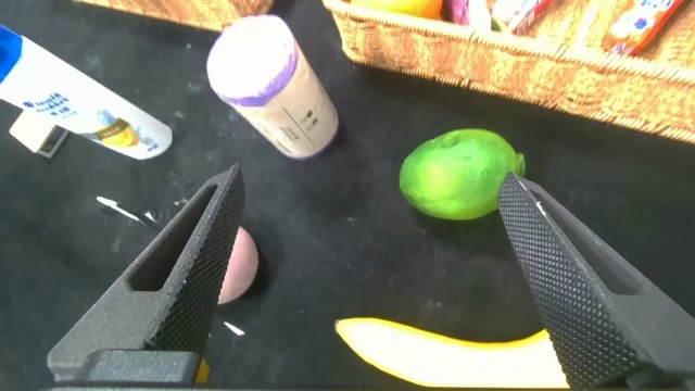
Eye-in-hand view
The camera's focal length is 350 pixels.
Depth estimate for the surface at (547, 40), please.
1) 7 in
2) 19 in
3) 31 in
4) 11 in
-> 4)
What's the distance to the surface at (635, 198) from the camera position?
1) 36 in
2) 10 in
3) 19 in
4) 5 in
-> 2)
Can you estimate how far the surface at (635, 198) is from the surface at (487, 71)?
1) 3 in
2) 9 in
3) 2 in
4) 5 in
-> 4)
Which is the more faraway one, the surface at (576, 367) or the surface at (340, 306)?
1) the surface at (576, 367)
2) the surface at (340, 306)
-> 2)
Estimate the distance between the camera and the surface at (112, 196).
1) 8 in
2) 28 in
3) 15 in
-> 3)
